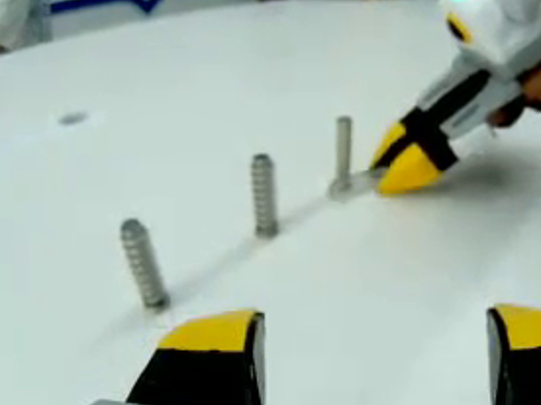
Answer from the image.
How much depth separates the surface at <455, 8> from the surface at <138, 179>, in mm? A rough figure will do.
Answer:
108
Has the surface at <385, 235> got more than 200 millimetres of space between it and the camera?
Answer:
yes
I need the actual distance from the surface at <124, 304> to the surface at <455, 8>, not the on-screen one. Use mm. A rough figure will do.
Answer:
290
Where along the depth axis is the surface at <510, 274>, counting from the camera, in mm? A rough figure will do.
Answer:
227
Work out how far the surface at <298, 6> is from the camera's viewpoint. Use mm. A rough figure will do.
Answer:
1123
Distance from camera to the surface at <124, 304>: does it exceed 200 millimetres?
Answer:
yes
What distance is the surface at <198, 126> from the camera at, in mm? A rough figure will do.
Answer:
434
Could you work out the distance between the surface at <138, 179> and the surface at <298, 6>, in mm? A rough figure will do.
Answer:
969
